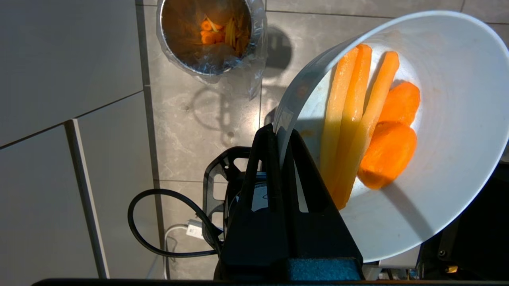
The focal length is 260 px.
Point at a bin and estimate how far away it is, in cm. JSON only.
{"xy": [208, 60], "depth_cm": 56.8}
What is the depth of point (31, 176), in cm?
38.1
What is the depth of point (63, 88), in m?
0.435
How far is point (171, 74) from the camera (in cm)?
83.8
